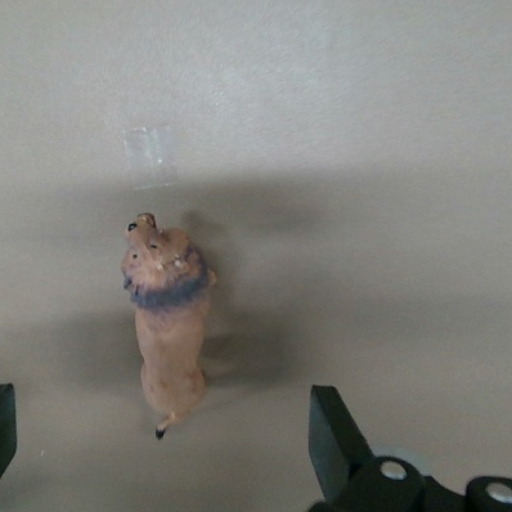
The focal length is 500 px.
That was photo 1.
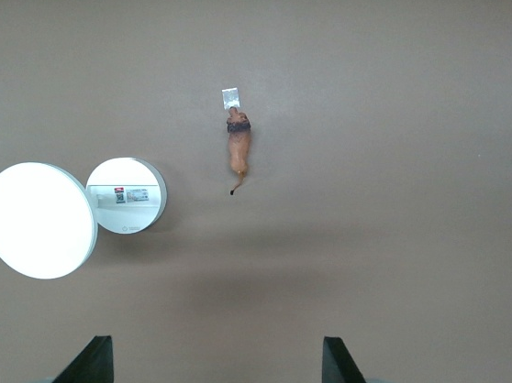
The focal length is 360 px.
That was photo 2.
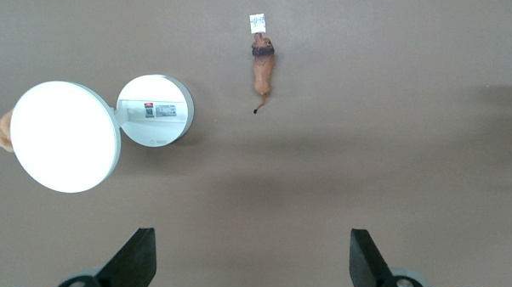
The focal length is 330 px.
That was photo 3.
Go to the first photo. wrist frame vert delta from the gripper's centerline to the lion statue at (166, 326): Up by 9 millimeters
